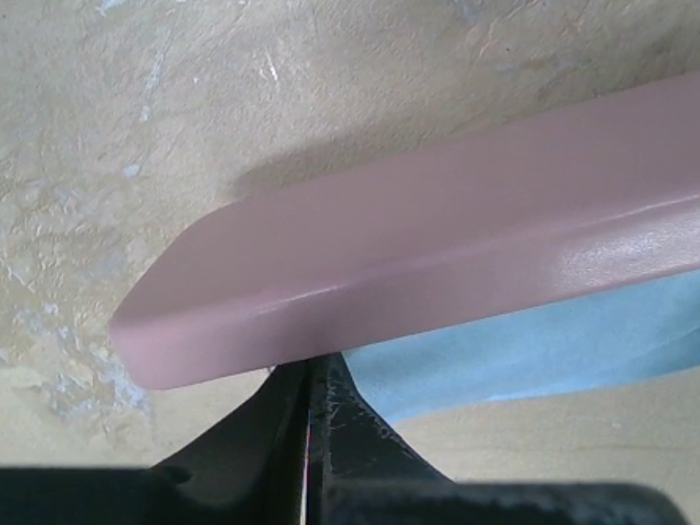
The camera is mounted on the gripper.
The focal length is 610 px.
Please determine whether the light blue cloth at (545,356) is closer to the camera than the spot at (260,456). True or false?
False.
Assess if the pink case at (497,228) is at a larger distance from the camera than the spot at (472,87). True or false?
False.
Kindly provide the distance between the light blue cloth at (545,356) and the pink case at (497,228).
9.6 centimeters.
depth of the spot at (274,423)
9.4 centimeters.
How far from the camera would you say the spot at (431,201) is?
12.2 centimeters.
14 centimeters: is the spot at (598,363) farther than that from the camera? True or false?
True.
